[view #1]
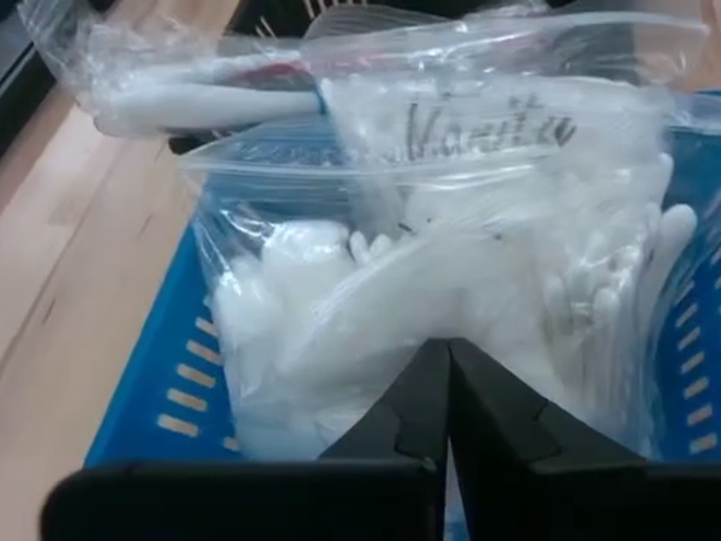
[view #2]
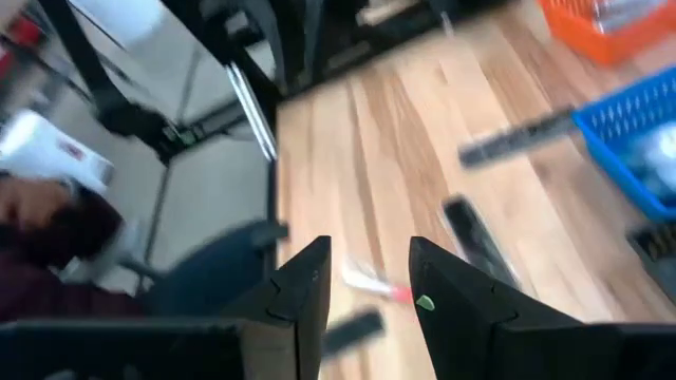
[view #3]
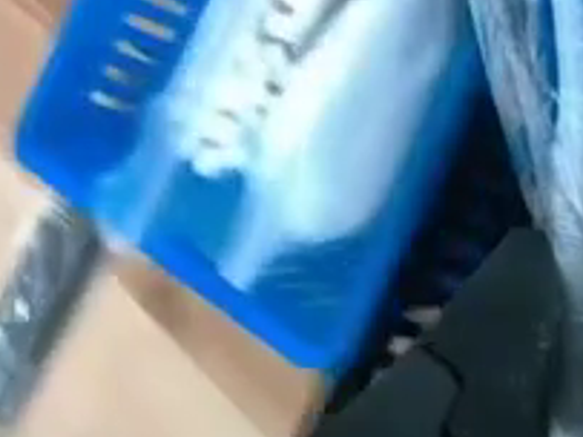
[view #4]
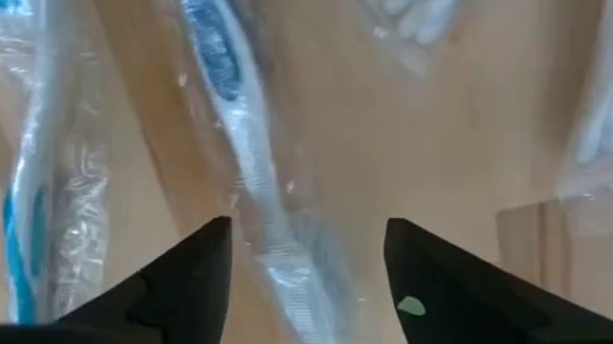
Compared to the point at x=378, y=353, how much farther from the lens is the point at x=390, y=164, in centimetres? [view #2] 10.5 cm
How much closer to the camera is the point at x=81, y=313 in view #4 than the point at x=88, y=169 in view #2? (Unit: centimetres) 233.0 cm
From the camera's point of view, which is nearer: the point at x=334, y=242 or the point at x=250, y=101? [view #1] The point at x=334, y=242
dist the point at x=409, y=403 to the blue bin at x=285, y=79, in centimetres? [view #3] 11.4 cm
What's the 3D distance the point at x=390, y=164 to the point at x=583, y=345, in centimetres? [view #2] 40.7 cm
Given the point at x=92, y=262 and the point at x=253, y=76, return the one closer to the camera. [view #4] The point at x=253, y=76
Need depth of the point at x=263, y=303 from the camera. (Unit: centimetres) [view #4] 13.7 cm
